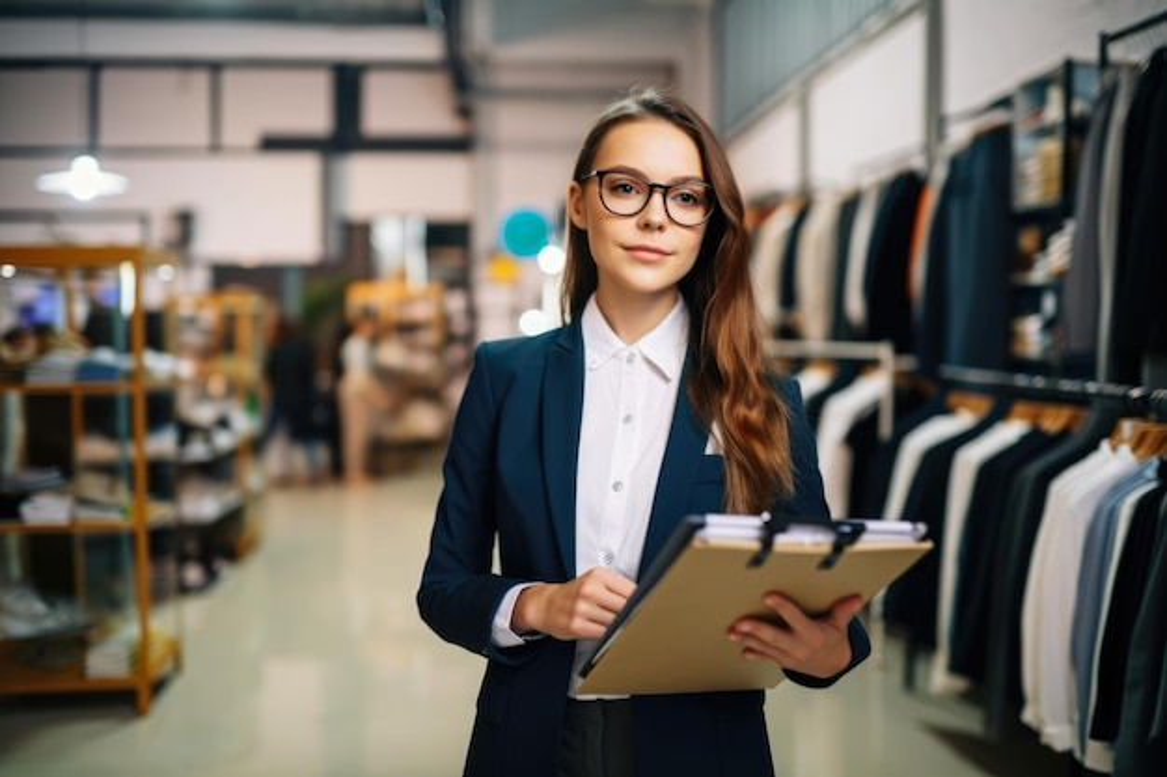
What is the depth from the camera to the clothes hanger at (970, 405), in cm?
437.9
